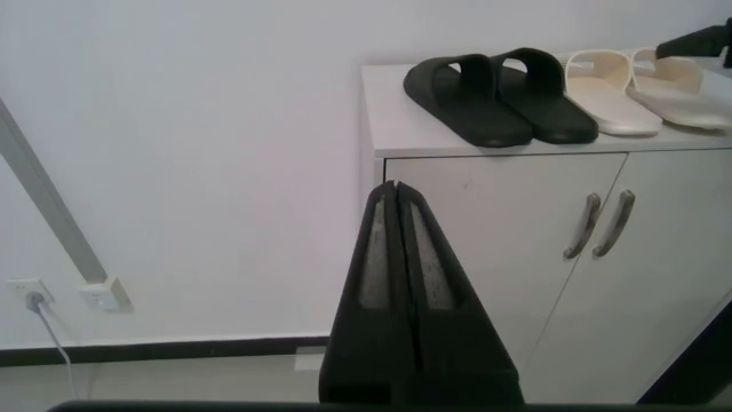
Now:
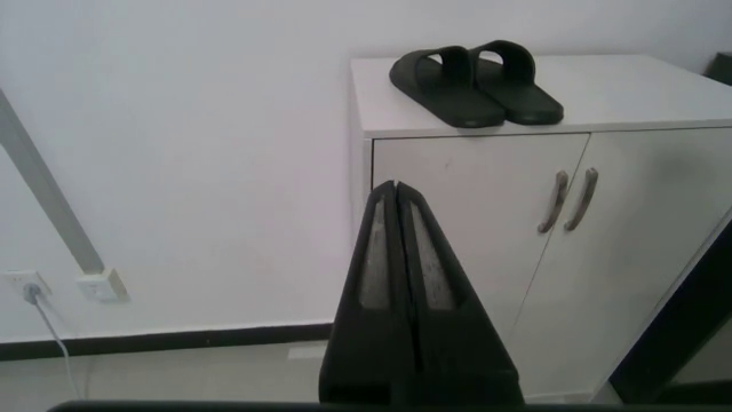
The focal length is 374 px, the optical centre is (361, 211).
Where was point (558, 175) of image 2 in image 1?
[589, 198]
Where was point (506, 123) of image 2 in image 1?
[533, 141]
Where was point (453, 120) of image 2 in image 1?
[474, 138]
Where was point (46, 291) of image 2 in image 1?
[49, 299]
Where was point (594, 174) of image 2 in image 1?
[630, 197]
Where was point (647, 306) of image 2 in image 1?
[680, 334]
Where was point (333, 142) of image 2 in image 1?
[342, 152]
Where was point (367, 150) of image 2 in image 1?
[378, 170]
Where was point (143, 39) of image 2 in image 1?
[144, 43]
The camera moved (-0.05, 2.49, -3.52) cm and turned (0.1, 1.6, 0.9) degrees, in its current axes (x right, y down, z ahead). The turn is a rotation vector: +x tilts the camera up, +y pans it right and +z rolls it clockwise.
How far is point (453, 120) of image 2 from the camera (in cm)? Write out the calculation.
Match in image 1: (474, 138)
Lens distortion: small
With the camera's turn undone = (474, 138) rotated by (-0.1, -1.6, -0.9) degrees = (462, 138)
Shift in y = 138 - 120 = 18 px
Pixels from centre = 138 - 211 = -73 px
Depth = (focal length * move down - pixels from centre * move ahead) / shift = (374 * 2.49 - (-73) * (-3.52)) / 18 = (931.26 - 256.96) / 18 = 674.3 / 18 = 37.5 cm
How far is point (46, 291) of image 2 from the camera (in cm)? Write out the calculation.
Match in image 1: (49, 299)
Lens distortion: small
With the camera's turn undone = (49, 299) rotated by (-0.1, -1.6, -0.9) degrees = (32, 307)
Shift in y = 307 - 291 = 16 px
Pixels from centre = 307 - 211 = 96 px
Depth = (focal length * move down - pixels from centre * move ahead) / shift = (374 * 2.49 - 96 * (-3.52)) / 16 = (931.26 - (-337.92)) / 16 = 1269.18 / 16 = 79.3 cm
